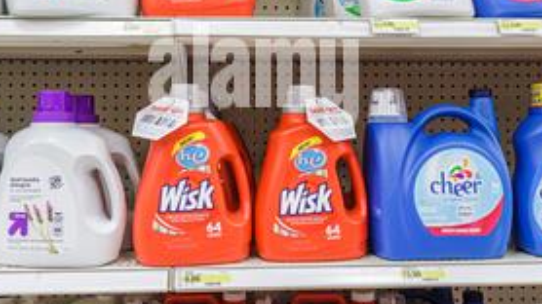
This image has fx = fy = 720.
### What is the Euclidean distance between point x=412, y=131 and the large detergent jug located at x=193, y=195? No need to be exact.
14 in

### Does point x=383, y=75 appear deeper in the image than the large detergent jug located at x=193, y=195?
Yep

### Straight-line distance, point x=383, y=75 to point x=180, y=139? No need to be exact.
21 in

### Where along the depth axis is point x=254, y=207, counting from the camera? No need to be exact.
46 in

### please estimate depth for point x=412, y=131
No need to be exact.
46 in

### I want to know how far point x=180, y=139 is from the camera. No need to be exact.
45 in

